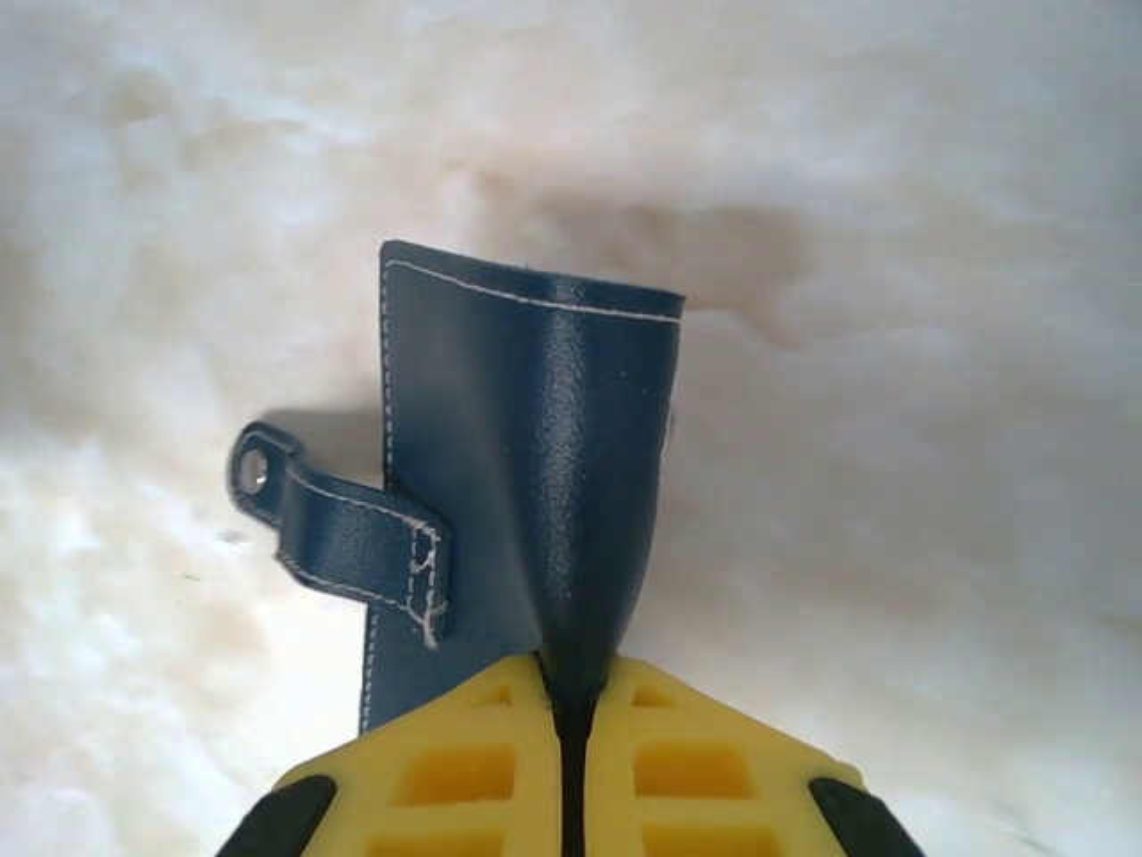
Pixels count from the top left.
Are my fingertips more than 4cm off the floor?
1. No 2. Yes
2. Yes
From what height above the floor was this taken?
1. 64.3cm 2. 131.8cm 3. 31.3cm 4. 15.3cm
4. 15.3cm
